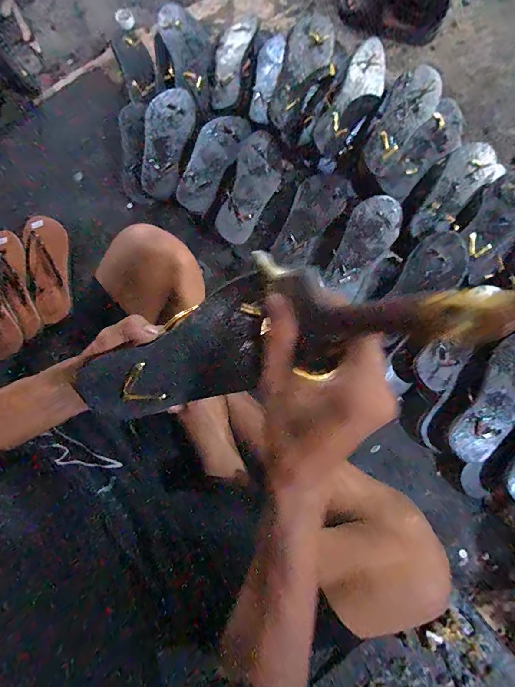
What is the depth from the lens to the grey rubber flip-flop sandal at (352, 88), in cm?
69.7
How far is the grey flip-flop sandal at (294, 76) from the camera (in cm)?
69.8
